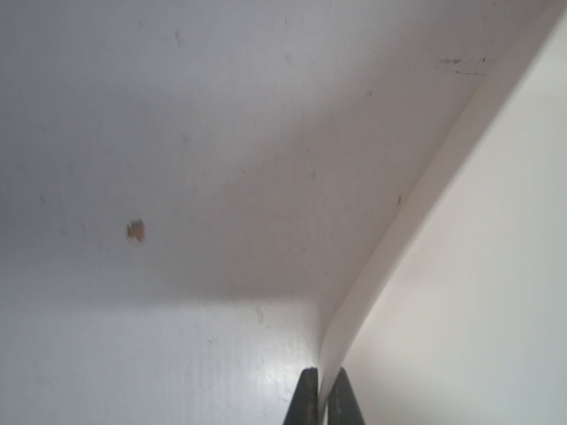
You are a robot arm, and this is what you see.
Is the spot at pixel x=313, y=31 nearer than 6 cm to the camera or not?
no

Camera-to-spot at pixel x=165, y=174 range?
roughly 14.0 cm

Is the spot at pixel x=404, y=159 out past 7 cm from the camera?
yes

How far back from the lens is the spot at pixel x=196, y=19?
roughly 13.9 cm

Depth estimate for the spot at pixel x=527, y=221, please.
roughly 12.8 cm

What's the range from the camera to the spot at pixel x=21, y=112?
roughly 13.8 cm

